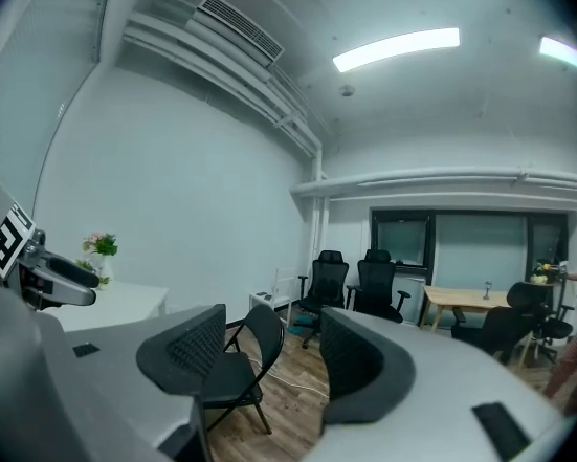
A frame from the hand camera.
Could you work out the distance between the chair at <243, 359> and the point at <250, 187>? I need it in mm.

1796 millimeters.

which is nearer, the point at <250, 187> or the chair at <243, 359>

The chair at <243, 359>.

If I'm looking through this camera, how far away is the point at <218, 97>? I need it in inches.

56.8 inches.

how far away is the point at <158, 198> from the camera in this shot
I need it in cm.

111.7 centimeters.

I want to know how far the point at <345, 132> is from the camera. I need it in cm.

247.7 centimeters.

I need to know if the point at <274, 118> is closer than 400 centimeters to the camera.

Yes.

